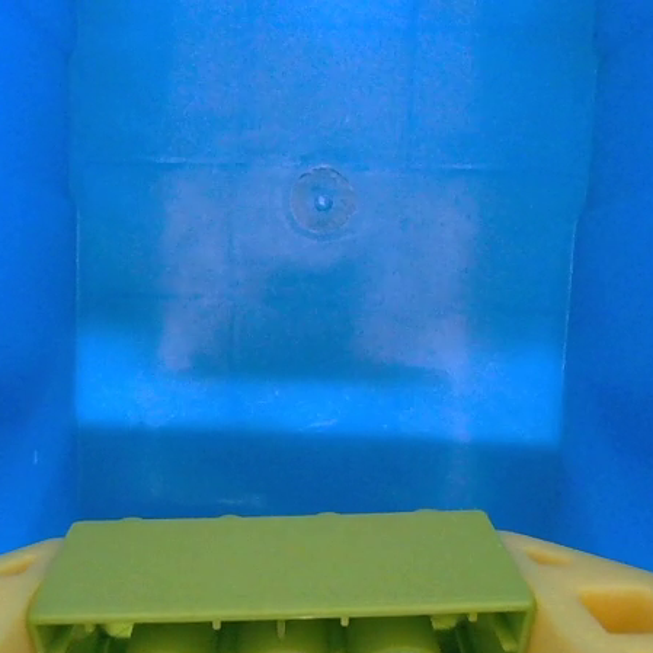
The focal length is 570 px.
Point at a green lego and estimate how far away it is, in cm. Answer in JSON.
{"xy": [326, 604], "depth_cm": 6.7}
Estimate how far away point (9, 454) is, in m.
0.122
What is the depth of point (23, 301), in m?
0.124
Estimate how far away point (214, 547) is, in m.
0.076
